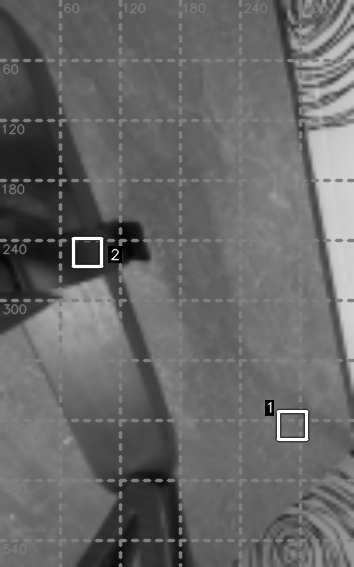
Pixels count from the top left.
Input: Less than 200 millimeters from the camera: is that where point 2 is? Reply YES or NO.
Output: YES
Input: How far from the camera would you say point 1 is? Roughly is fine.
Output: 456 millimeters
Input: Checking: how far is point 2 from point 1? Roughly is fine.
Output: 468 millimeters
